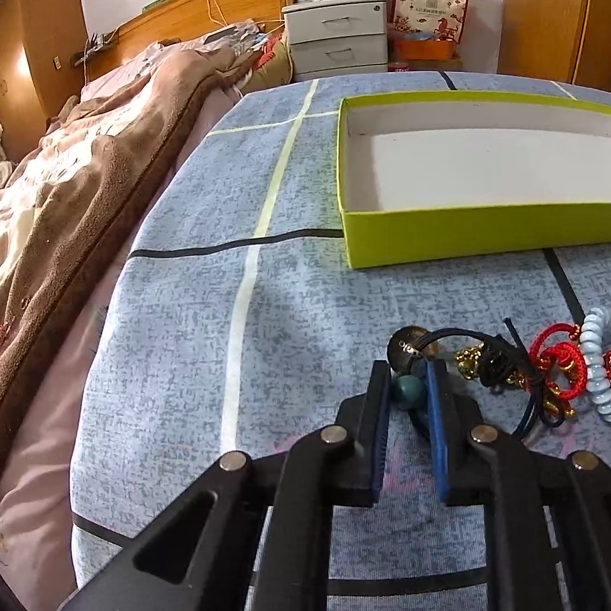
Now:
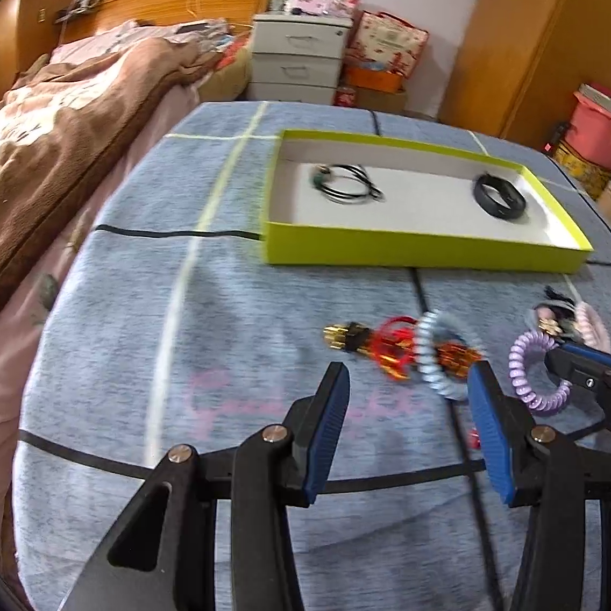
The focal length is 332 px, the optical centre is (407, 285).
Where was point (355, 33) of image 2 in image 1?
[392, 6]
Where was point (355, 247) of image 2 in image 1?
[476, 231]
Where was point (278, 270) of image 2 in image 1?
[369, 276]
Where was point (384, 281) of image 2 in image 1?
[516, 272]
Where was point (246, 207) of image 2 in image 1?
[315, 197]
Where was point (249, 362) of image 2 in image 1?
hidden
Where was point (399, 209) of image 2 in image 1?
[509, 176]
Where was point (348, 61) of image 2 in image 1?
[393, 35]
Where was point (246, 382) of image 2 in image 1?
hidden
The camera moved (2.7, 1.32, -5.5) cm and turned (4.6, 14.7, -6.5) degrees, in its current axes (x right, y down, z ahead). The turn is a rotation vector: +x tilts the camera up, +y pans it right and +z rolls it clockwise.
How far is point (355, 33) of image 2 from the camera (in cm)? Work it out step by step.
In image 1: (392, 6)
Lens distortion: too large to triangulate
Estimated depth: about 123.1 cm
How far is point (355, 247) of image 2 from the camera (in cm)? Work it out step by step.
In image 1: (476, 231)
Lens distortion: small
With the camera's turn undone = (476, 231) rotated by (-4.6, -14.7, 6.5) degrees = (394, 262)
Shift in x = 394 - 355 = 39 px
Pixels from centre = 394 - 407 = -13 px
Depth = (focal length * move right - pixels from centre * move ahead) / shift = (332 * 2.7 - (-13) * (-5.5)) / 39 = (896.4 - 71.5) / 39 = 824.9 / 39 = 21.2 cm
